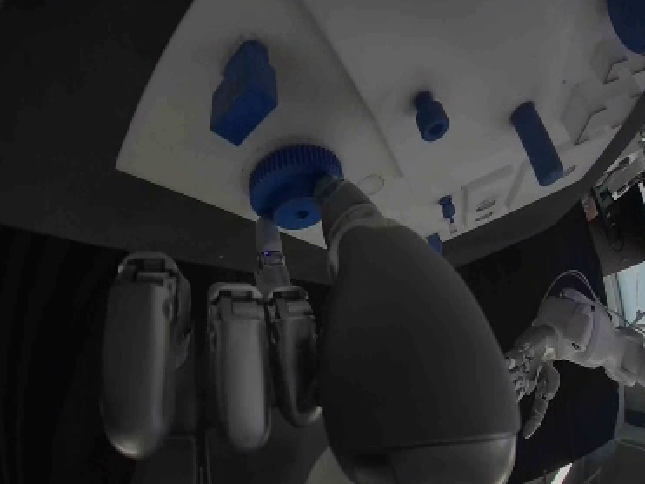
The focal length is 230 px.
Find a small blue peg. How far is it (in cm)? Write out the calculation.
Position in the image: (428, 114)
Endpoints: (421, 93), (439, 138)
Size in the image = √((439 − 421)² + (138 − 93)²) = 48 px
Actual size ≈ 1.7 cm
Depth = focal length × actual size / size in the image = 230 × 1.7 / 48 = 8.1 cm
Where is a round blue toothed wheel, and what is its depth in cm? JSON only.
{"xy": [292, 178], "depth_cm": 12.1}
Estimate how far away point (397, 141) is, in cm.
11.1
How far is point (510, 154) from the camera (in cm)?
15.7
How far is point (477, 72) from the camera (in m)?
0.076
